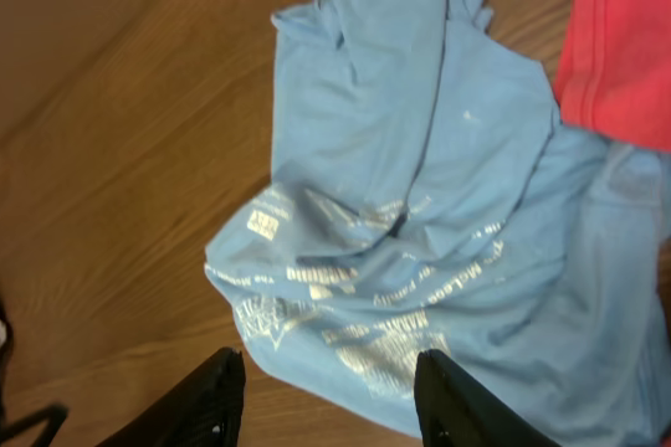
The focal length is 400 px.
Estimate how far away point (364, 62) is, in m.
0.35
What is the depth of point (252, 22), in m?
0.40
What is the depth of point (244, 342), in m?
0.38
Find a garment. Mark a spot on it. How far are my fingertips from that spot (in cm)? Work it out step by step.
Where the fingertips would meet: at (327, 369), depth ≈ 9.5 cm
Garment: at (451, 230), depth ≈ 31.5 cm
Forward = object depth − fingertip depth = 31.5 − 9.5 = 22.0 cm
Right of the fingertips ≈ 9.7 cm
Down from the fingertips ≈ -2.8 cm
Distance = √(forward² + right² + down²) = √(22.0² + 9.7² + (-2.8)²) = 24.2 cm
